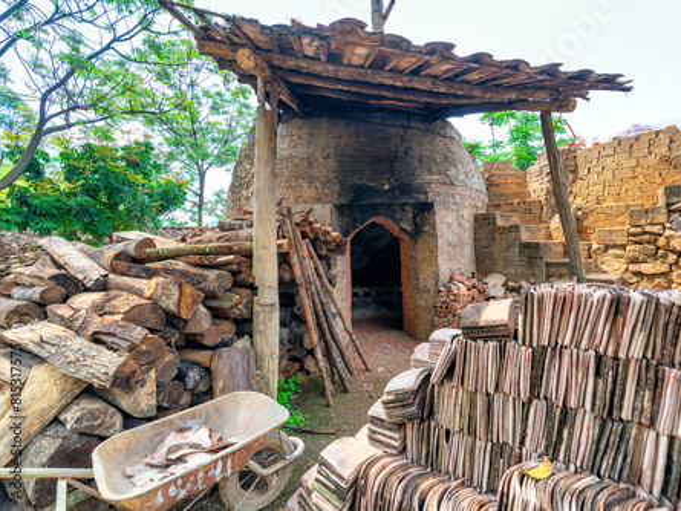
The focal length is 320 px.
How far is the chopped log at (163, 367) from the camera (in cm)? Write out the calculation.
Edge pixels: (155, 378), (179, 358)
Actual size ≈ 24.7 cm
Apparent size = √((179 − 155)² + (378 − 358)²) = 31 px
Depth = focal length × actual size ÷ apparent size = 320 × 24.7 ÷ 31 = 255.0 cm
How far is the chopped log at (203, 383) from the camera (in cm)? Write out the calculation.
Edge pixels: (208, 369), (197, 394)
Actual size ≈ 25.2 cm
Apparent size = √((208 − 197)² + (394 − 369)²) = 27 px
Depth = focal length × actual size ÷ apparent size = 320 × 25.2 ÷ 27 = 298.7 cm
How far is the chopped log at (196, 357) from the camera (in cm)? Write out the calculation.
Edge pixels: (178, 352), (213, 354)
Actual size ≈ 31.9 cm
Apparent size = √((213 − 178)² + (354 − 352)²) = 35 px
Depth = focal length × actual size ÷ apparent size = 320 × 31.9 ÷ 35 = 291.7 cm
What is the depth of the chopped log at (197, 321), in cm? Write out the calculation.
Edge pixels: (206, 307), (185, 334)
Actual size ≈ 30.0 cm
Apparent size = √((206 − 185)² + (334 − 307)²) = 34 px
Depth = focal length × actual size ÷ apparent size = 320 × 30.0 ÷ 34 = 282.4 cm
